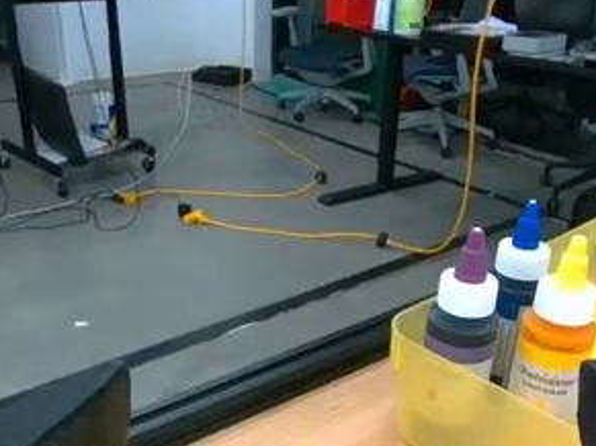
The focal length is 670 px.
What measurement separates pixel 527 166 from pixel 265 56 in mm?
1978

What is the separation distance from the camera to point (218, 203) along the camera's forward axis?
2.953 metres

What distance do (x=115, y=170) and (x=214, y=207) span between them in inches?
27.67

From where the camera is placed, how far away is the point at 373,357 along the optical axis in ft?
1.383

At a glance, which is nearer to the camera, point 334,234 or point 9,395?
point 9,395

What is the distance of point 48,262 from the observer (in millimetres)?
2413

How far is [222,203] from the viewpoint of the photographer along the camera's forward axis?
2.953 m

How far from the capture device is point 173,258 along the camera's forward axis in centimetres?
246.7

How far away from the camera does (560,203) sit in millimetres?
3042

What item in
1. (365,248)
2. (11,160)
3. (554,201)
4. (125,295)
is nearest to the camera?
(125,295)

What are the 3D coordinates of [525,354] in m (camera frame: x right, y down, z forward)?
(0.107, 0.063, 0.309)

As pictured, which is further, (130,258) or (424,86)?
(424,86)

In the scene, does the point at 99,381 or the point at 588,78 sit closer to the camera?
the point at 99,381

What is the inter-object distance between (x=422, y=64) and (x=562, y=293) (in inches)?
135.33

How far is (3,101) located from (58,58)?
0.462 meters

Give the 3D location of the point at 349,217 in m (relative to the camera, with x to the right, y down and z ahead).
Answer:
(0.216, -0.017, 2.832)

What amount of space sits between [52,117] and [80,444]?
10.134ft

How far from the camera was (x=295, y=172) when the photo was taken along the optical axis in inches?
130.90

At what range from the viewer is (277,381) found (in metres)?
0.383

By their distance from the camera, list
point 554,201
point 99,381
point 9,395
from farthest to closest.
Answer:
1. point 554,201
2. point 9,395
3. point 99,381

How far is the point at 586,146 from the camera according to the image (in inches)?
136.41

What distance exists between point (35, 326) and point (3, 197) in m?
1.152

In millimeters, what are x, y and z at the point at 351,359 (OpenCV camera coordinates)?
(33, 86, 413)
